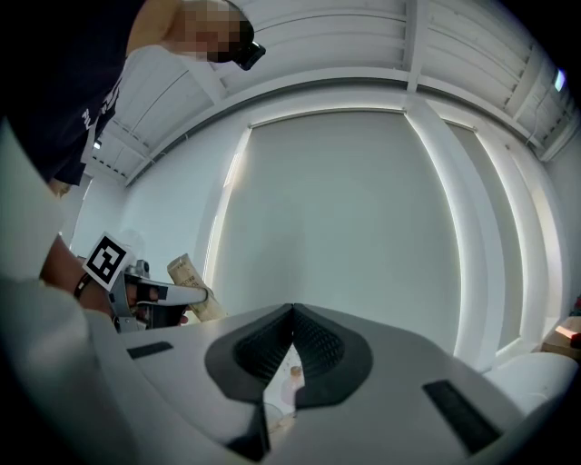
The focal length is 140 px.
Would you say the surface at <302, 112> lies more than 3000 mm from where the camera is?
no
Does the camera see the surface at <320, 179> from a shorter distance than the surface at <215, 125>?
yes
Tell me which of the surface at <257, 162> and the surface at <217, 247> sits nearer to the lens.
the surface at <217, 247>
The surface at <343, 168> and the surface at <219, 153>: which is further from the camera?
the surface at <219, 153>
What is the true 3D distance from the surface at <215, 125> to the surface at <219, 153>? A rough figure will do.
~718 mm
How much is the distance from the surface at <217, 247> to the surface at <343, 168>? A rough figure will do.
~1043 mm
